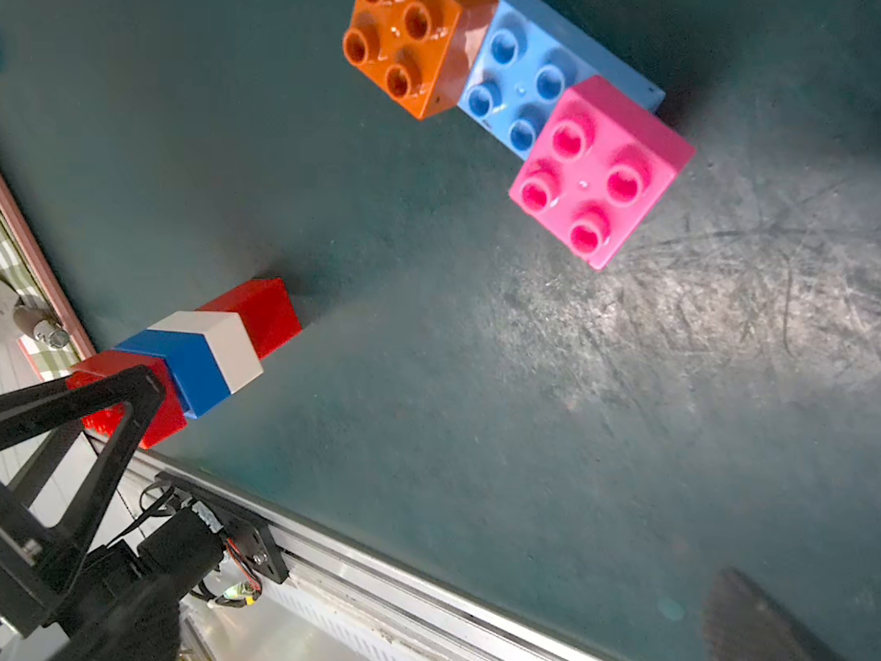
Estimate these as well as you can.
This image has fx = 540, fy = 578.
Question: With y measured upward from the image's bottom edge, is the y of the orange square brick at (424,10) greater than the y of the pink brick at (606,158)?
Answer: Yes.

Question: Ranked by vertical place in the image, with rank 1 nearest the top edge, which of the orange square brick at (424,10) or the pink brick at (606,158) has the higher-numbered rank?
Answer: The pink brick.

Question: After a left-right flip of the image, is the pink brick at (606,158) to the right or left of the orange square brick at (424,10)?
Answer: Left.

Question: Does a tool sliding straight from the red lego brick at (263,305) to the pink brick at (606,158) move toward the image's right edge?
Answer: Yes.

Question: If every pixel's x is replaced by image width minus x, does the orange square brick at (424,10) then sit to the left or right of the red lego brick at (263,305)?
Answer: Left.

